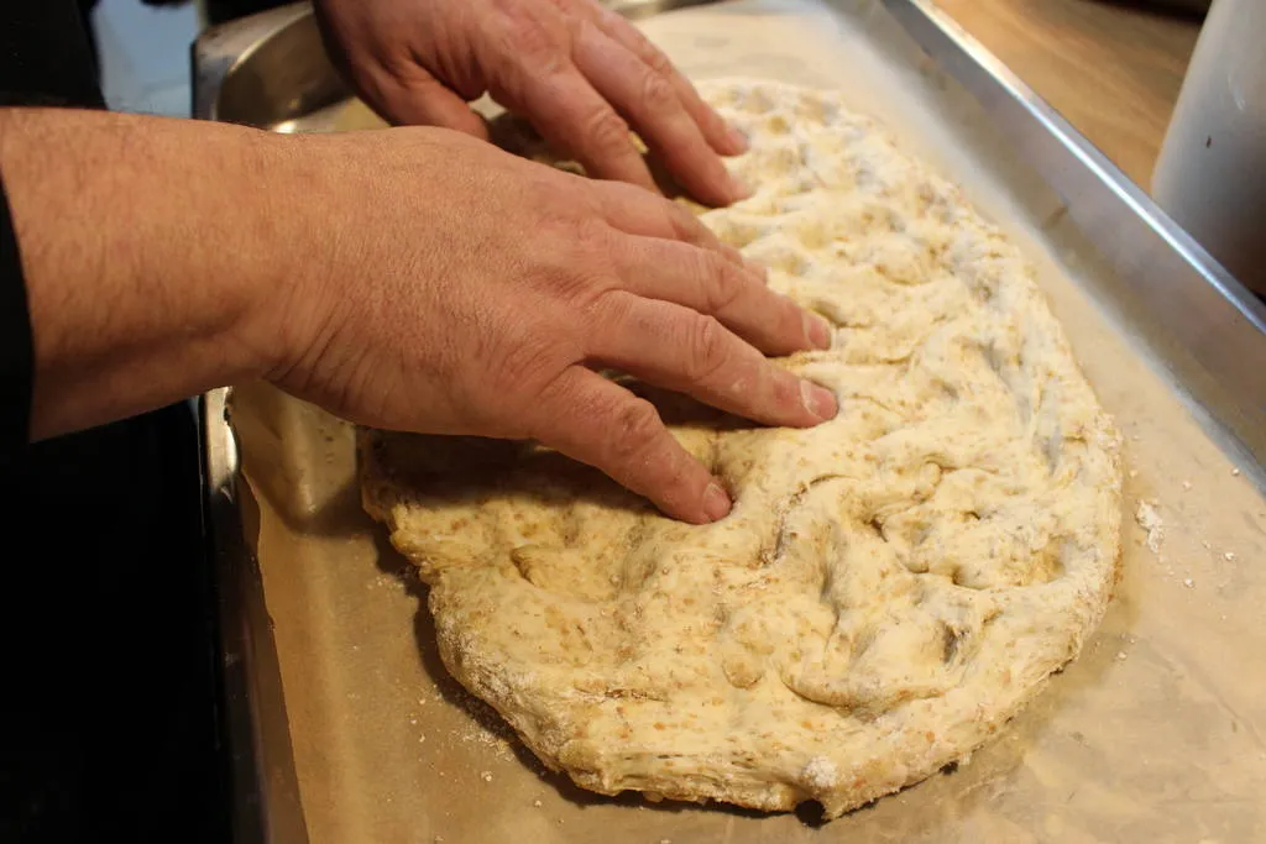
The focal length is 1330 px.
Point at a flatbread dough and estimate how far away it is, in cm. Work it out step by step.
Location: (819, 527)
Edge pixels: (519, 734), (1046, 309)
Size in pixels = √((1046 − 519)² + (734 − 309)²) = 677 px
True size ≈ 23.0 cm
Distance = focal length × true size / size in pixels = 1330 × 23.0 / 677 = 45.2 cm
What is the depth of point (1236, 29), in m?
0.506
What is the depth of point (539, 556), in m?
0.451
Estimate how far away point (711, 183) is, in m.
0.563
